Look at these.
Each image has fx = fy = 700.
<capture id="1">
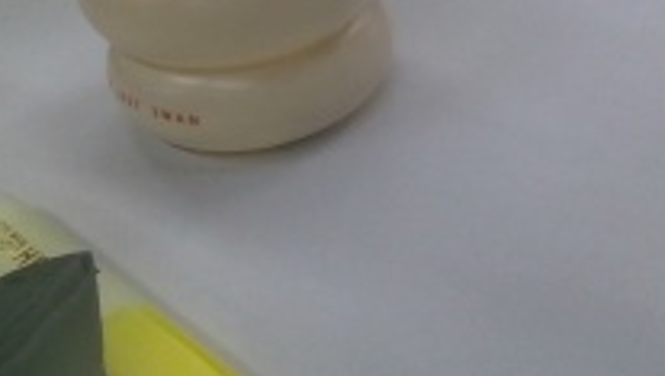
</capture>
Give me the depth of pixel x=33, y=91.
roughly 29.1 cm

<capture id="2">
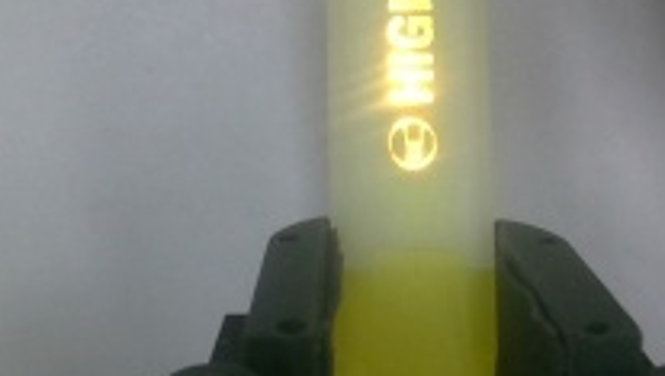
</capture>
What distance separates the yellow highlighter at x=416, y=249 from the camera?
roughly 8.2 cm

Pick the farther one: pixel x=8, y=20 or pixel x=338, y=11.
pixel x=8, y=20

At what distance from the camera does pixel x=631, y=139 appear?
roughly 13.6 cm

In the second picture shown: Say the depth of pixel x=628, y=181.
roughly 13.4 cm

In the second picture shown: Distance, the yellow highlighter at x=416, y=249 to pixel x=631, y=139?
roughly 7.5 cm

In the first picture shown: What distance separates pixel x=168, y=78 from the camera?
roughly 22.0 cm

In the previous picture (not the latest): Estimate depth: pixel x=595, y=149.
roughly 21.9 cm

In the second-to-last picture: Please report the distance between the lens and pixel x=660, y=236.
roughly 18.7 cm

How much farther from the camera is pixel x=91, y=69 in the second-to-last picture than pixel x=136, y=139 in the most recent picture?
15.0 cm

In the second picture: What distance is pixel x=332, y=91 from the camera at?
roughly 9.1 cm

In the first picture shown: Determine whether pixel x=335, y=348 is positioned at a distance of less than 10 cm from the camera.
no

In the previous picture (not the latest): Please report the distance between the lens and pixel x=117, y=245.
roughly 21.1 cm

